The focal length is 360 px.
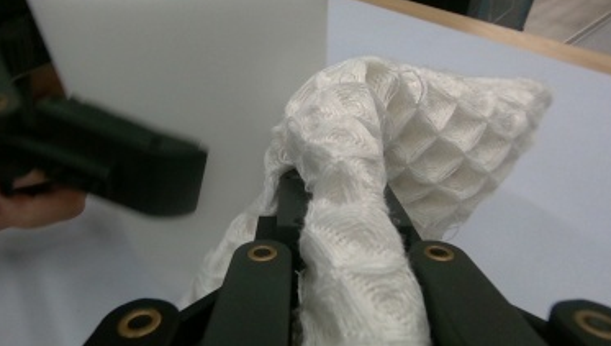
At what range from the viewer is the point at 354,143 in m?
0.086

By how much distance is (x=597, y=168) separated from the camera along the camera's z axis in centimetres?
23.9

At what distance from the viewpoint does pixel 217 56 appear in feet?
0.409

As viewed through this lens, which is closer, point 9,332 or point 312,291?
point 312,291

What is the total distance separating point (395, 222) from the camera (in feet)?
0.284

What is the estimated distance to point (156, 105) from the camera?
12.6 cm

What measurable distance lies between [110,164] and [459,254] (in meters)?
0.086

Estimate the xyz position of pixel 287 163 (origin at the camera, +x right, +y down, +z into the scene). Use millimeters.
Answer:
(-6, -3, 114)

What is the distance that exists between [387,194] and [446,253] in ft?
0.086

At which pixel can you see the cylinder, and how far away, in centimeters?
(182, 63), 12.2 centimeters

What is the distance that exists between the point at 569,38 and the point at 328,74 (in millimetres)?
2230

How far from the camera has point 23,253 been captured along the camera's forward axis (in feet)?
0.691

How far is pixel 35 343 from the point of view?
0.559 feet

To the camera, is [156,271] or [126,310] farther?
[156,271]

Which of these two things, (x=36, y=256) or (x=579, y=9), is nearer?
(x=36, y=256)

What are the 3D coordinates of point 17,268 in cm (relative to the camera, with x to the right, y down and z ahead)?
(-16.8, 5.6, 20.3)

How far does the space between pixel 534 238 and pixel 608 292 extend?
0.128ft

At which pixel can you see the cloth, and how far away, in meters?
(380, 154), 0.088 meters

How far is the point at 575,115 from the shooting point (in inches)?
11.08
